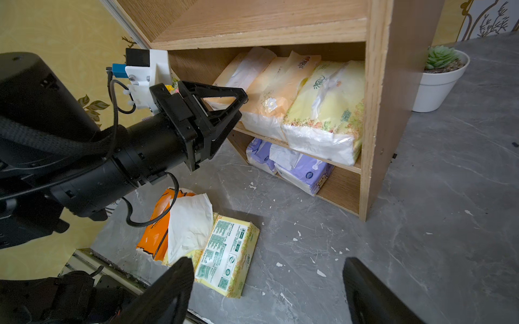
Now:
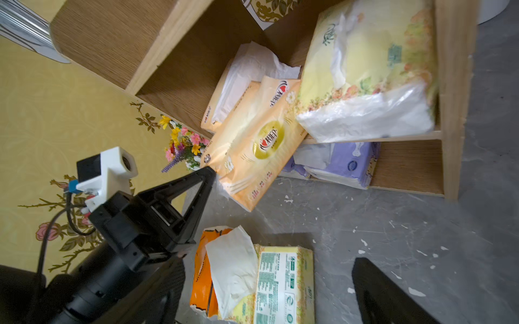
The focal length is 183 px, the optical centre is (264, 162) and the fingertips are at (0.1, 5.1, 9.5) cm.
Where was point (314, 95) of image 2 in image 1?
[297, 116]
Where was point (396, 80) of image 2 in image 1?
[342, 130]
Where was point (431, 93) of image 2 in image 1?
[356, 144]
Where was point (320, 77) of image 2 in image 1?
[304, 107]
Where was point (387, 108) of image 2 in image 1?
[333, 143]
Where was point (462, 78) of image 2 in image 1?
[371, 145]
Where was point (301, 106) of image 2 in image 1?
[287, 120]
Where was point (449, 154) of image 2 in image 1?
[363, 185]
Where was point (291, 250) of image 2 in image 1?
[244, 223]
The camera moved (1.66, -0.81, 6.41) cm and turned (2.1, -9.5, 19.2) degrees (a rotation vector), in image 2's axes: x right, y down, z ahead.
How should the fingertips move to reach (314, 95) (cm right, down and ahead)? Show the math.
In image 1: (297, 116)
Lens distortion: small
Without the rotation = (297, 116) rotated by (-2.1, 9.5, -19.2) degrees = (312, 108)
Parallax in y = 108 - 95 = 13 px
Pixels from centre = 108 - 162 = -54 px
Depth = (focal length * move down - pixels from centre * move ahead) / parallax = (183 * (-0.81) - (-54) * 6.41) / 13 = (-148.23 - (-346.14)) / 13 = 197.91 / 13 = 15.2 cm
Right of the camera ~ 4.1 cm
Down from the camera ~ -5.3 cm
Offset = (right, down, depth) - fingertips = (4.1, -5.3, 15.2) - (0.1, 5.1, 9.5) = (4.0, -10.4, 5.7) cm
Is that point where the fingertips would close? no
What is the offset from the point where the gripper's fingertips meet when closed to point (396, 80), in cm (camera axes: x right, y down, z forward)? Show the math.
In image 1: (342, 130)
Lens distortion: small
Without the rotation = (342, 130) rotated by (-2.1, 9.5, -19.2) degrees = (364, 103)
Parallax in x = 364 - 396 = -32 px
Pixels from centre = 364 - 264 = 100 px
Depth = (focal length * move right - pixels from centre * move ahead) / parallax = (183 * 1.66 - 100 * 6.41) / (-32) = (303.78 - 641) / (-32) = -337.22 / (-32) = 10.5 cm
Right of the camera ~ 7.5 cm
Down from the camera ~ -4.4 cm
Offset = (right, down, depth) - fingertips = (7.5, -4.4, 10.5) - (0.1, 5.1, 9.5) = (7.4, -9.5, 1.0) cm
Is that point where the fingertips would close? no
